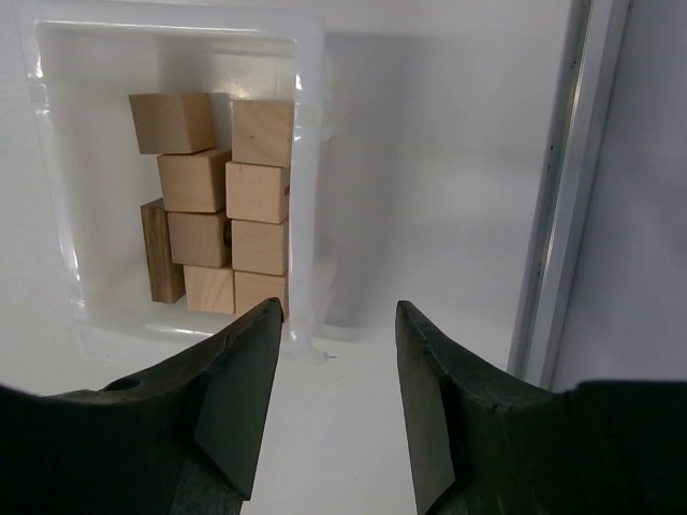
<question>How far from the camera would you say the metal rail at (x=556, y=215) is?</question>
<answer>Approximately 0.243 m.</answer>
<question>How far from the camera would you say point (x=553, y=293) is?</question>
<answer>Approximately 0.262 m.</answer>
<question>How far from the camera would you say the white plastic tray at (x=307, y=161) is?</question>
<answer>Approximately 0.188 m.</answer>
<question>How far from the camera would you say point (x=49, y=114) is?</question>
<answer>Approximately 0.187 m.</answer>
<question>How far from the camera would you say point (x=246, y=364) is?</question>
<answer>Approximately 0.104 m.</answer>
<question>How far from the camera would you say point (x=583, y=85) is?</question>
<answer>Approximately 0.219 m.</answer>
